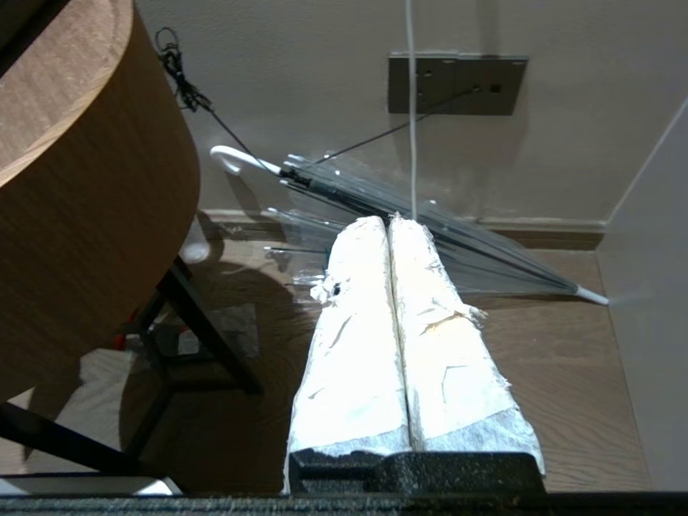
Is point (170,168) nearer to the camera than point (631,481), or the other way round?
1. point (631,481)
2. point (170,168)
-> 2
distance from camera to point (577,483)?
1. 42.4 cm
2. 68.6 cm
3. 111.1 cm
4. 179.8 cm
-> 2
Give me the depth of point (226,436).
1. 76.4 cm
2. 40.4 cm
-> 1
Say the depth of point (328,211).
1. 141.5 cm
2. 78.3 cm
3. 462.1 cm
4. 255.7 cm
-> 2
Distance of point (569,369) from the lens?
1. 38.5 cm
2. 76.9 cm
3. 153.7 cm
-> 2
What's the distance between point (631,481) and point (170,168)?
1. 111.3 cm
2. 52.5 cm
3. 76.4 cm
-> 3
